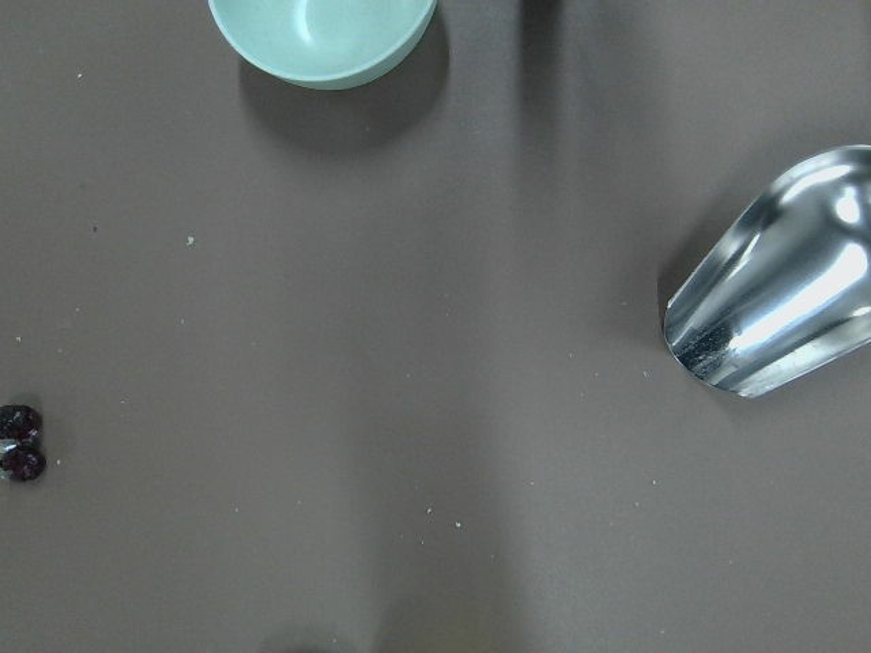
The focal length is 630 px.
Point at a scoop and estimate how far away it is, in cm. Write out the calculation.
Pixel: (776, 302)
Opposite edges: (767, 188), (767, 391)
Size in pixels = 391 − 188 = 203 px
Actual size ≈ 10.8 cm
Distance = focal length × actual size ÷ size in pixels = 630 × 10.8 ÷ 203 = 33.5 cm
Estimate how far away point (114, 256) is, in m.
0.412
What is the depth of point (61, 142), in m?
0.419
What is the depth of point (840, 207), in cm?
32.9
